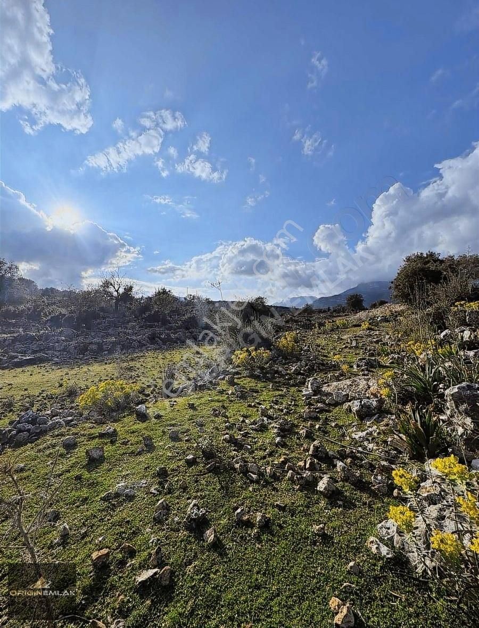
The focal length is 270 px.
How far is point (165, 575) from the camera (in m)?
1.793
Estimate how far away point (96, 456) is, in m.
3.266
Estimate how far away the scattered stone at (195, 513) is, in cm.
226.6
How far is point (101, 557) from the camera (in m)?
1.929
